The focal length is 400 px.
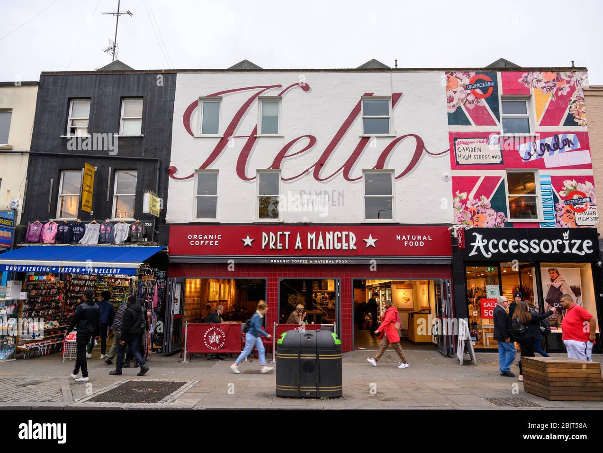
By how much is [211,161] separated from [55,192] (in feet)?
19.5

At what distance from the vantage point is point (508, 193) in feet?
46.4

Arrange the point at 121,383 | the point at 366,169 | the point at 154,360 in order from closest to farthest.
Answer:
the point at 121,383 < the point at 154,360 < the point at 366,169

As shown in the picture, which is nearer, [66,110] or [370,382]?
[370,382]

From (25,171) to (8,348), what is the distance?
6.55m

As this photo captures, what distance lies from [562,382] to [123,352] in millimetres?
9771

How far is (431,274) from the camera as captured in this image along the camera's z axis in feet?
44.4

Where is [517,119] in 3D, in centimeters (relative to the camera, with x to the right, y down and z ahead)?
(802, -397, 1475)

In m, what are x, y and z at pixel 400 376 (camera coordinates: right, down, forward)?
(2.54, 3.83, 10.19)

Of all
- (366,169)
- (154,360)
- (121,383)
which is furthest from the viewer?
(366,169)

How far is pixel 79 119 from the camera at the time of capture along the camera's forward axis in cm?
1547

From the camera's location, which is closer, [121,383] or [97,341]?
[121,383]

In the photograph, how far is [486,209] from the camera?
1394cm

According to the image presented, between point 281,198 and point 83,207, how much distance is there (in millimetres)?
6798

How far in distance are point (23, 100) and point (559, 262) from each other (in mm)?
20593

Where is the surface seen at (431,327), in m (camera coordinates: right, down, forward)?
(4.76, 3.69, 14.53)

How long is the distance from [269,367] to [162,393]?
3.15 metres

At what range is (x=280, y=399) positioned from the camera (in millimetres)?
7649

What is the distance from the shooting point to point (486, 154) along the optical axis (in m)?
14.3

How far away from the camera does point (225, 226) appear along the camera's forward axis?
1390 cm

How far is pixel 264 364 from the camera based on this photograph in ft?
32.3

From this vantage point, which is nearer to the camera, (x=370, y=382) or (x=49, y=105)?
(x=370, y=382)

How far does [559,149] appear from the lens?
14239 mm
